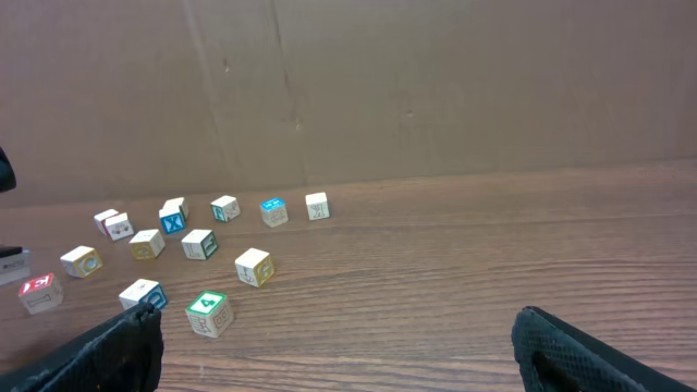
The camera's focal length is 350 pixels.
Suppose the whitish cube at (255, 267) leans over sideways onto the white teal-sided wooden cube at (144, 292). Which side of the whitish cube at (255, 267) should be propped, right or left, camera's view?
left

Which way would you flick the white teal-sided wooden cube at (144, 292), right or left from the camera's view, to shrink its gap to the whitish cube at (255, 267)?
right

